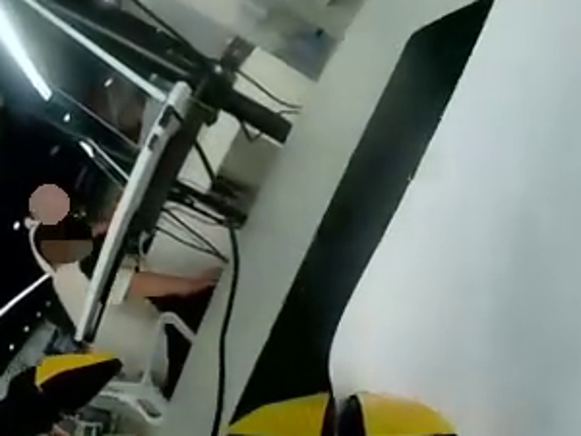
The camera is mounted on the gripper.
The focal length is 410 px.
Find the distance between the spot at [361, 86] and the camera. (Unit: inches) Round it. 13
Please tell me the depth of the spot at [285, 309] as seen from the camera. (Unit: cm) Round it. 25
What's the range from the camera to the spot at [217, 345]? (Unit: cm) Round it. 34
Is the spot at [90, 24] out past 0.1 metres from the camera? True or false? True
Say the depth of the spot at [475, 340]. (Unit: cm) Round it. 11
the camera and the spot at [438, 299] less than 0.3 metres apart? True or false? True
